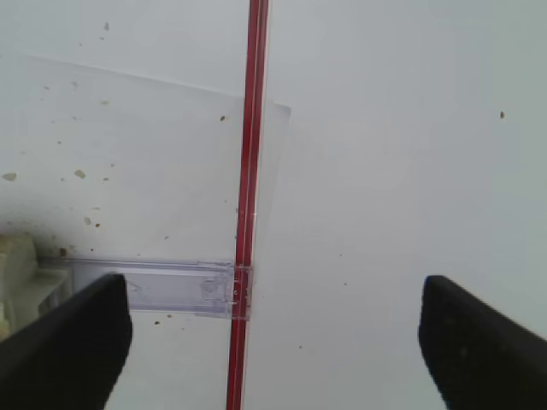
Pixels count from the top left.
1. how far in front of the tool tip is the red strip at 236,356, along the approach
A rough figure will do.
I'd say 13 centimeters.
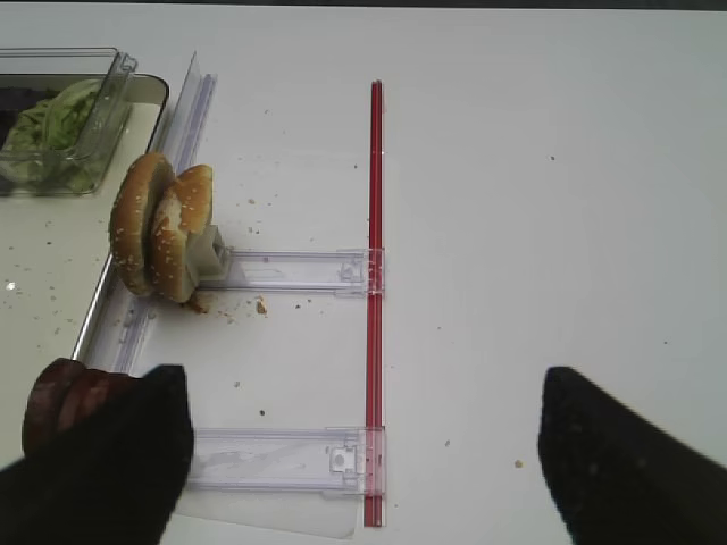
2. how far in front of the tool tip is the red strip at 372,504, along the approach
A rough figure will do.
I'd say 14 centimeters.
